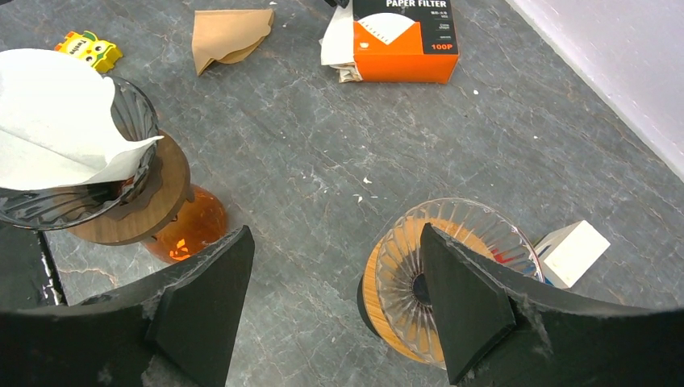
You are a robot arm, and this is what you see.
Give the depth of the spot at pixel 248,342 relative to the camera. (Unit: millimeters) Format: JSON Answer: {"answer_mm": 359}
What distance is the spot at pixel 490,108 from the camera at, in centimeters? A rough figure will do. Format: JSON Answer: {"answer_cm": 47}
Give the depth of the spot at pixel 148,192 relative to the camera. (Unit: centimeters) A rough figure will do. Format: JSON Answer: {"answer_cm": 26}
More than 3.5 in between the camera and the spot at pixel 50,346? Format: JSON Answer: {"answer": false}
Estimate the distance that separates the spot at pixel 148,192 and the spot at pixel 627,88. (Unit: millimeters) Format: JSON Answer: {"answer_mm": 593}
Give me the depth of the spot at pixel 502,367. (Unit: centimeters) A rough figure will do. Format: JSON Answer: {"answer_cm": 8}
